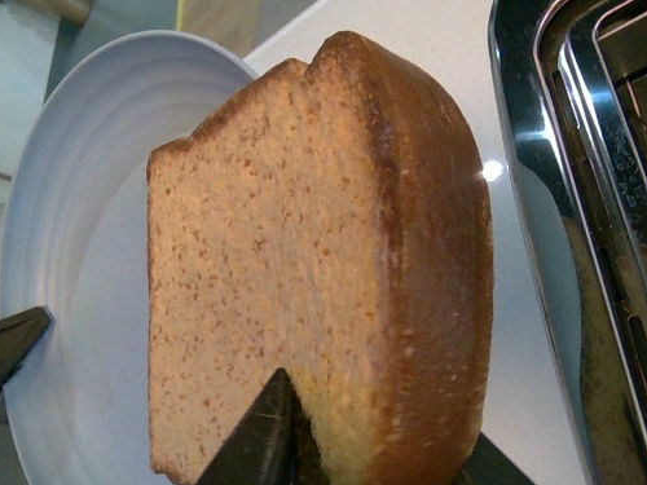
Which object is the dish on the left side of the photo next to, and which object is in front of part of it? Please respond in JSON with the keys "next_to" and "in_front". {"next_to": "shiny metallic appliance", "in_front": "slice of bread"}
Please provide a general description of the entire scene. A thick slice of bread with a brown crust is held close to the camera by dark gripper fingers. Behind it are a pale round plate on the left and a shiny metallic toaster on the right, both on a light surface.
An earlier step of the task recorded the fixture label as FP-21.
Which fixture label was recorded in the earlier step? The recorded fixture label was FP-21.
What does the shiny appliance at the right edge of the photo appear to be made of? It appears to be made largely of polished metal.
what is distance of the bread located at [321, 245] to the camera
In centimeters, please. 8.4 cm
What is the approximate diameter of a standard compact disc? A standard compact disc is approximately 12 centimetres in diameter.
